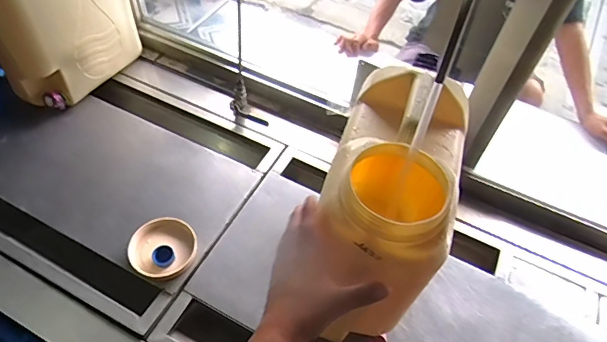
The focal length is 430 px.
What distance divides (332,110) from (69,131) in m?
0.673

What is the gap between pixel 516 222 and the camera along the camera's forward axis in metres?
1.049

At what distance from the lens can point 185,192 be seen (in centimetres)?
98.5

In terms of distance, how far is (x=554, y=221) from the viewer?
100.7cm

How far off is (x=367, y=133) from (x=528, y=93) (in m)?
1.178

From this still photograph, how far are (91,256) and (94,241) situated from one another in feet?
0.103

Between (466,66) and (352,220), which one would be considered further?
(466,66)

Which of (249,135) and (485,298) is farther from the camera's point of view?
(249,135)

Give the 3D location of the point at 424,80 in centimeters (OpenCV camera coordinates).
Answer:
(16.7, -12.5, 59.9)

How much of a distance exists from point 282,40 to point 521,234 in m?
1.300

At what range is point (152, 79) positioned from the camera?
4.236 feet

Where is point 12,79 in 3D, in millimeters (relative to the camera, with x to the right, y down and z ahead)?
(-717, -226, 1068)

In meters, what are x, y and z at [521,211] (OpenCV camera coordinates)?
(0.514, 0.096, 1.023)

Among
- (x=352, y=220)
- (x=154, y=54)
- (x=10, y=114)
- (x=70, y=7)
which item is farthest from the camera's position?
(x=154, y=54)

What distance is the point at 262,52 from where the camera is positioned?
199.0 cm

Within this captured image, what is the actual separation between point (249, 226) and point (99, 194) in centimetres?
34.3

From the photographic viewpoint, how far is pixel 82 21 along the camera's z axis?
101.5 cm

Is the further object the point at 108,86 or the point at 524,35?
the point at 108,86

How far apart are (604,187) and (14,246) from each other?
157.5 centimetres

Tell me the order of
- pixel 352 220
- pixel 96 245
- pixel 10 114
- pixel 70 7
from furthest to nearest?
pixel 10 114 > pixel 70 7 > pixel 96 245 > pixel 352 220

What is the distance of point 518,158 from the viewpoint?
140.9 centimetres

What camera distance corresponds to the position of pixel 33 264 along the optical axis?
84.9 cm

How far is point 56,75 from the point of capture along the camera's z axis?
103.3 centimetres
